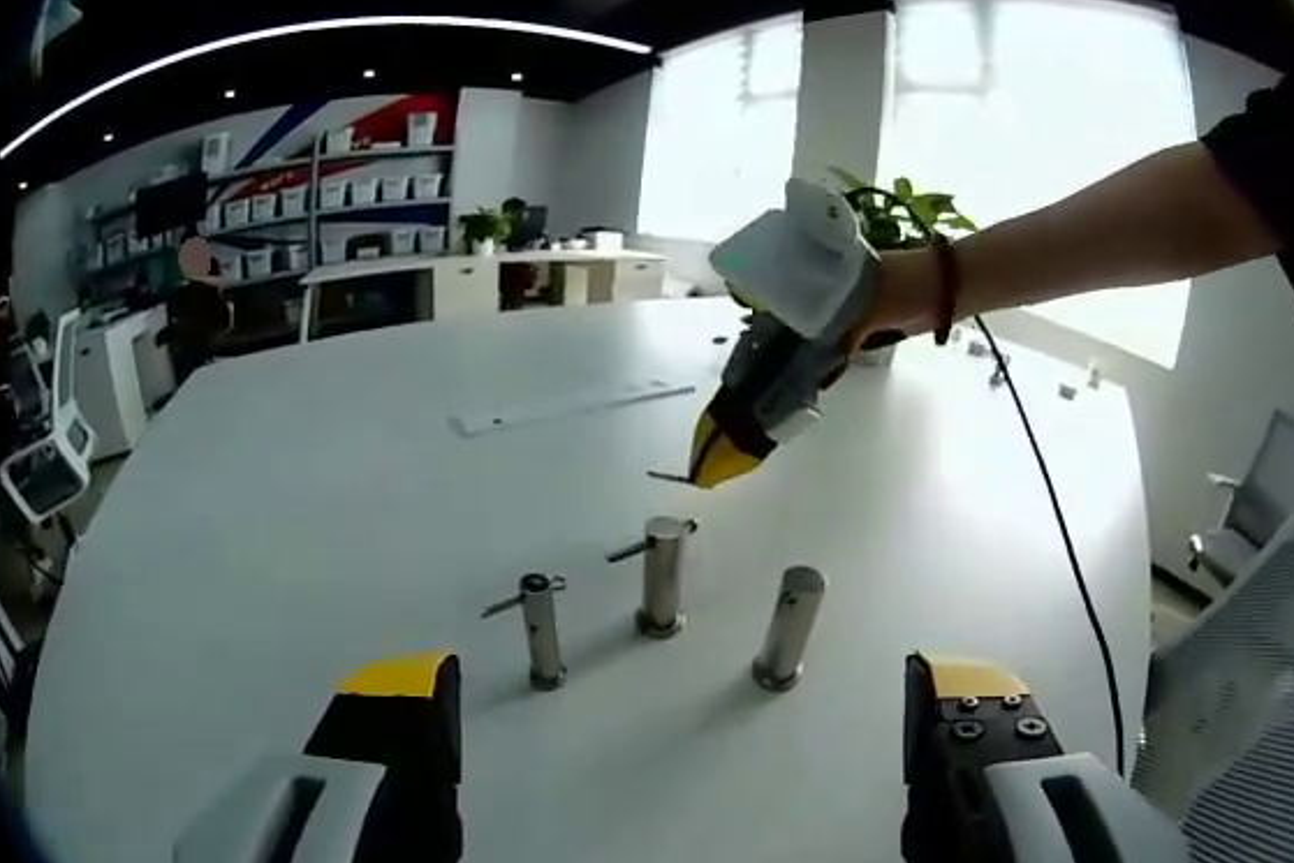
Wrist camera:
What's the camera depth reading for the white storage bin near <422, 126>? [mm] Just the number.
3718

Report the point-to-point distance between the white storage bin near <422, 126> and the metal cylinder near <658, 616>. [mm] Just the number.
5414

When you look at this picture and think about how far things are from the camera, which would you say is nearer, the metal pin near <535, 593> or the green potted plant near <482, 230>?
metal pin

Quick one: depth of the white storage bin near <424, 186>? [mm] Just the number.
3962

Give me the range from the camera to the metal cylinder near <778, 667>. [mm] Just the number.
214

